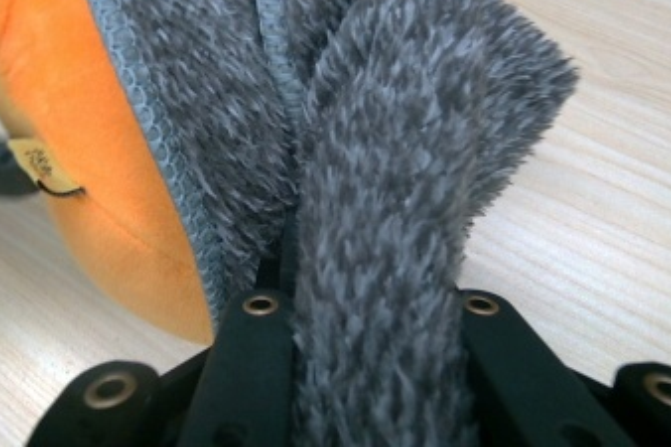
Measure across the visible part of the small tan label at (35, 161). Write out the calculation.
Real span ≈ 1.6 cm
Opposite edges: (14, 140), (68, 195)
Span in the image = sqrt((68 - 14)^2 + (195 - 140)^2) = 77 px
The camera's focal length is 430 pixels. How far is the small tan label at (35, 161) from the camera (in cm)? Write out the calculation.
Distance = focal length * real span / span in the image = 430 * 1.6 / 77 = 8.9 cm
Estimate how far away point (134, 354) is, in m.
0.174
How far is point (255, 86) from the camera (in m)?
0.099
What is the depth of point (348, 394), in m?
0.061
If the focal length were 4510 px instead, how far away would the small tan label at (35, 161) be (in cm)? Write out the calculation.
Distance = focal length * real span / span in the image = 4510 * 1.6 / 77 = 93.7 cm
